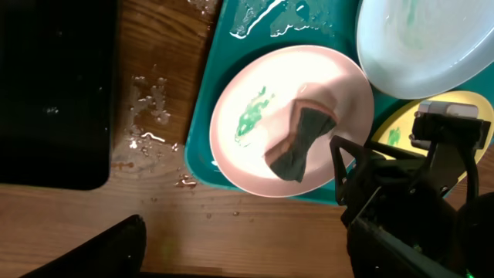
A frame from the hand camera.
what's the x/y/z offset of the sponge from the fingertips in centimeters? camera axes: x right, y down, z forward
Answer:
[7.0, -5.5, 17.0]
